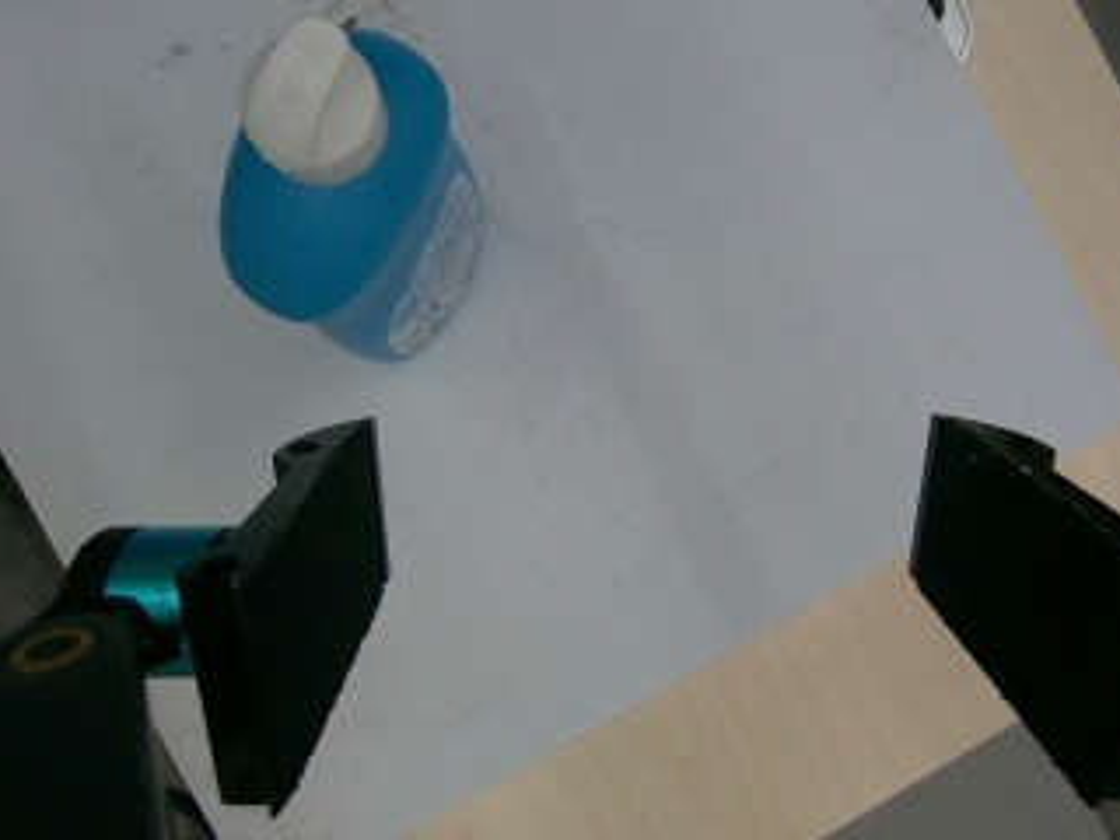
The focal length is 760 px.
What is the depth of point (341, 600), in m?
0.09
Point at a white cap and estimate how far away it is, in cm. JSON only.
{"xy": [309, 92], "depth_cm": 17.1}
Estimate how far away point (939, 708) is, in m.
0.40
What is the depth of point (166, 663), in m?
0.07
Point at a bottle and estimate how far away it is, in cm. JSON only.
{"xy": [351, 211], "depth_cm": 20.0}
